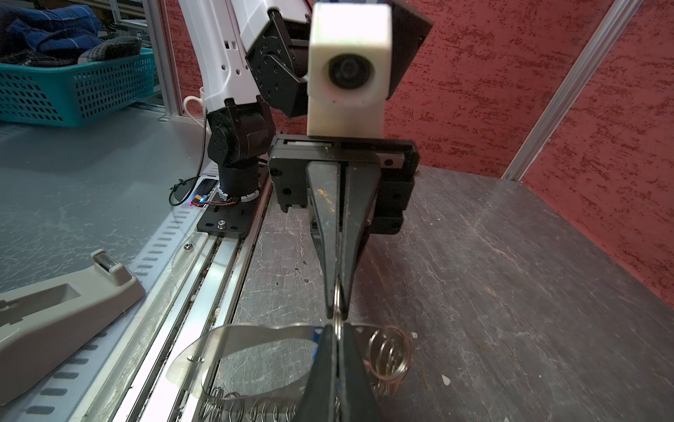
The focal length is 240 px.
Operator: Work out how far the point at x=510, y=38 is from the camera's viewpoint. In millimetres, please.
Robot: ~568 mm
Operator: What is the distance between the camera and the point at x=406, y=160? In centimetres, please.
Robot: ~16.3 cm
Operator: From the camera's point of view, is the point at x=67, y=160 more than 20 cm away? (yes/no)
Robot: Yes
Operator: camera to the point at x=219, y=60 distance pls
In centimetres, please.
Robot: ~29.4 cm
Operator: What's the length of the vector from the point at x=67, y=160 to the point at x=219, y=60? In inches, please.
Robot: ~13.5 in
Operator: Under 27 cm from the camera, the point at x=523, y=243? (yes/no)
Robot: No
